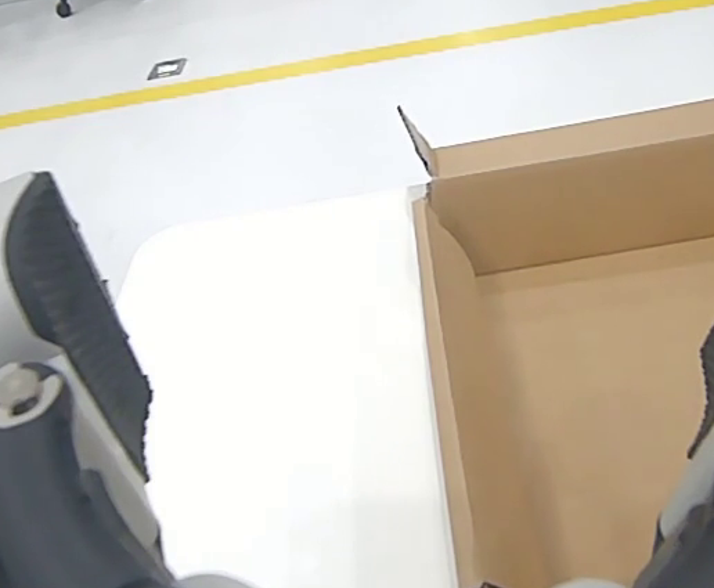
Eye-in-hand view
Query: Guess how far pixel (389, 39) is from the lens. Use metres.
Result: 2.119 m
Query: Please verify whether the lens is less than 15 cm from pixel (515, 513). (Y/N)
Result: N
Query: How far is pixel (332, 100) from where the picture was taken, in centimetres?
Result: 193.1 cm
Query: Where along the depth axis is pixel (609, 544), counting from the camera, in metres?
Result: 0.284 m
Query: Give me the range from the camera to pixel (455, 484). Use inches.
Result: 9.8 in
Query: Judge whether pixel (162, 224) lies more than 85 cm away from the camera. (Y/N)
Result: Y
